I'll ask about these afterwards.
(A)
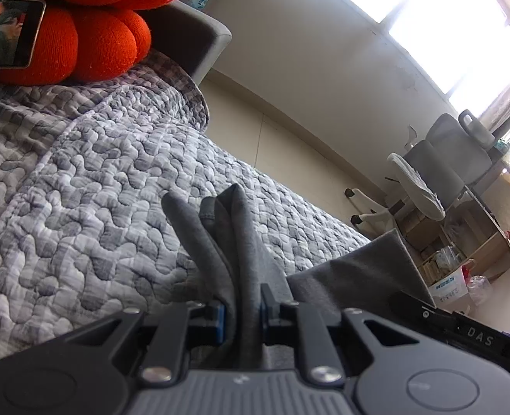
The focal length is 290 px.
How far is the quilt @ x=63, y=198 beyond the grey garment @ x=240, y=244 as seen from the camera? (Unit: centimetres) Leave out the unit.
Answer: 5.8
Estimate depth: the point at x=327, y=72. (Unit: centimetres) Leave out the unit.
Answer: 189.4
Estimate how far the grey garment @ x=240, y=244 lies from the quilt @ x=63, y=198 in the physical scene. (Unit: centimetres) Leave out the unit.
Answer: 15.9
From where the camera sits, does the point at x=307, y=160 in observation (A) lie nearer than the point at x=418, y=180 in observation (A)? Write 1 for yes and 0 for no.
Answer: 0
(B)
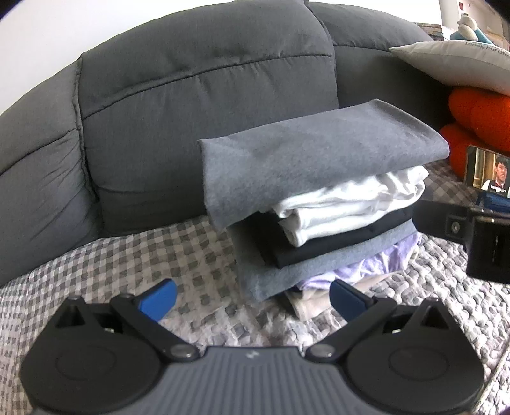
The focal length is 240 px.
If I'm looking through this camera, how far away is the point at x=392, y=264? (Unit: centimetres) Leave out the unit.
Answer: 26.0
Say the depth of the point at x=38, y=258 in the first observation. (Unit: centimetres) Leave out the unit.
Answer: 15.2
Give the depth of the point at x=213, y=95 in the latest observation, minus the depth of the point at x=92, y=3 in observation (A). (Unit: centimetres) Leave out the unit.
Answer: 13.7
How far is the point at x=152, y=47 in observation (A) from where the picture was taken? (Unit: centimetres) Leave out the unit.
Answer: 49.8
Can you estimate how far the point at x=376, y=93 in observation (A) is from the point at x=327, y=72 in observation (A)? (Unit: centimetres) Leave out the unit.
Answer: 42.1
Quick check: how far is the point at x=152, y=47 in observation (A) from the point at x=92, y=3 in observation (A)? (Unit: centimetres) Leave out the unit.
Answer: 24.3
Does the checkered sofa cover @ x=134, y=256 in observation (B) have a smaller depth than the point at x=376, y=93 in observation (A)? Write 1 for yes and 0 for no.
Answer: 1
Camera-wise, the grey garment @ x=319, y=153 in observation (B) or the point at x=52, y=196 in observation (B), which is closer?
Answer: grey garment @ x=319, y=153 in observation (B)
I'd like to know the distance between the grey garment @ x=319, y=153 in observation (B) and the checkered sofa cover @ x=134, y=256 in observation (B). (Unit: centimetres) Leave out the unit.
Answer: 36.9
